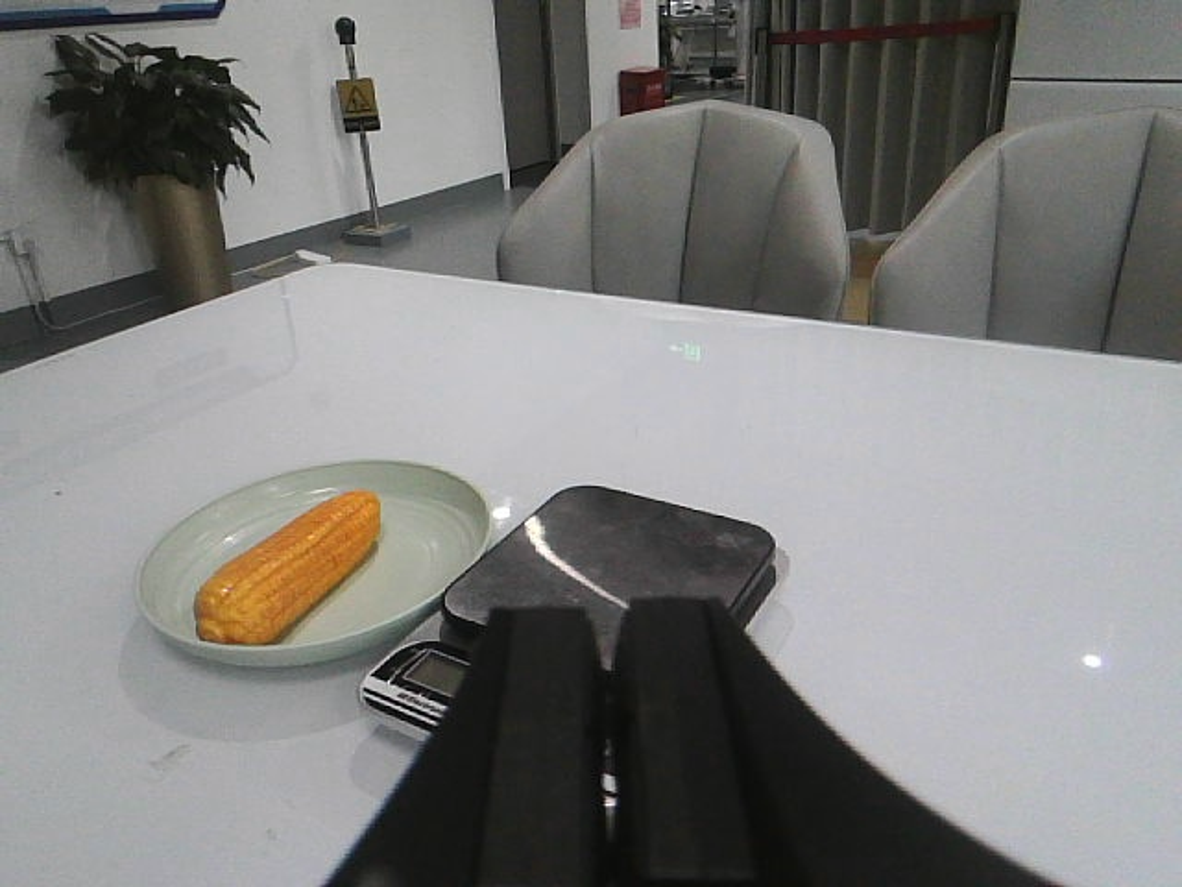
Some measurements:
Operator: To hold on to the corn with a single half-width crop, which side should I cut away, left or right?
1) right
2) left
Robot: 1
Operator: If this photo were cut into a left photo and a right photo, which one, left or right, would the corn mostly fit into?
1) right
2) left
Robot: 2
